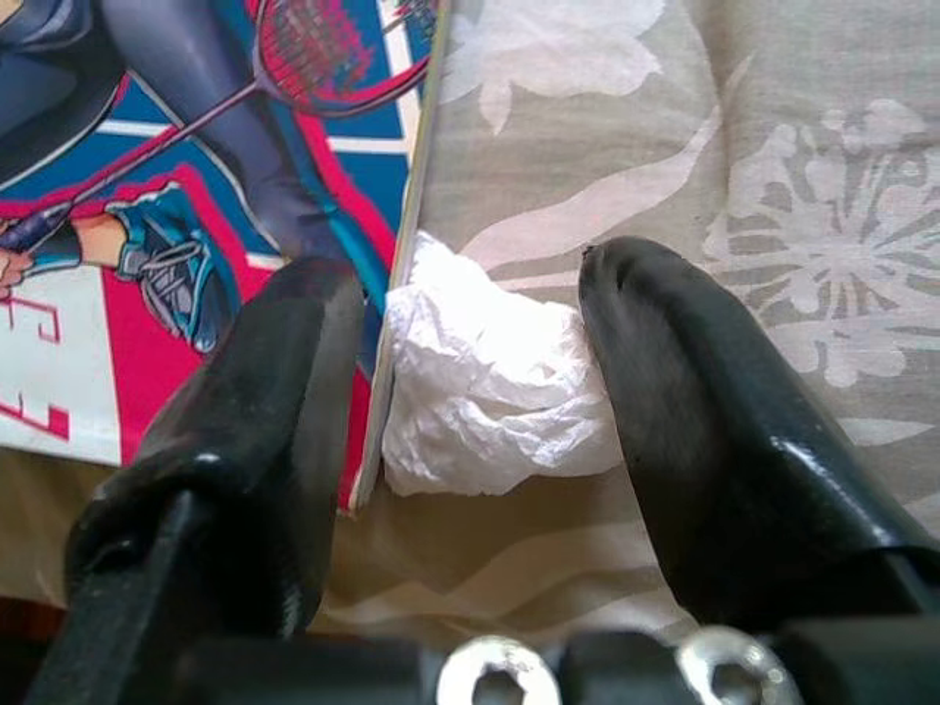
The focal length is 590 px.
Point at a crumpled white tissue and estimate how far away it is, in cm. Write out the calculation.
Position in the image: (494, 375)
Edge pixels: (394, 363), (594, 363)
Span in pixels = 594 − 394 = 200 px
Physical span ≈ 3.6 cm
Distance from the camera = focal length × physical span / span in pixels = 590 × 3.6 / 200 = 10.6 cm
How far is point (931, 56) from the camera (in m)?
0.12
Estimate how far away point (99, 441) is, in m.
0.13
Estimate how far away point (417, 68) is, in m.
0.12
